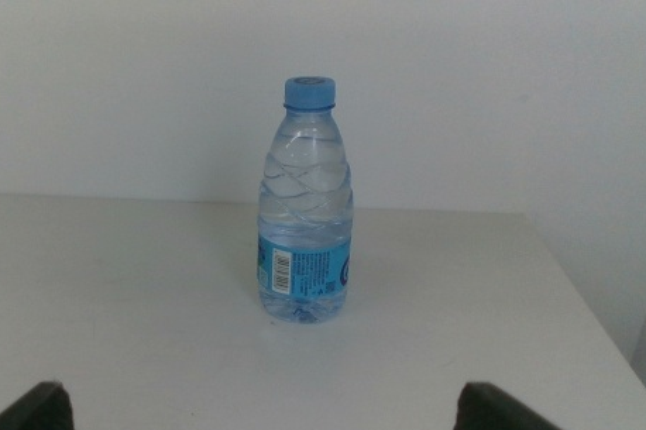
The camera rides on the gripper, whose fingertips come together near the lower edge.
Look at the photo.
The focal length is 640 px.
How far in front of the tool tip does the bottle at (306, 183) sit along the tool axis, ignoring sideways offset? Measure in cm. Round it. That'd be 30 cm.
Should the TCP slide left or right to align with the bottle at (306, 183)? Right, I think.
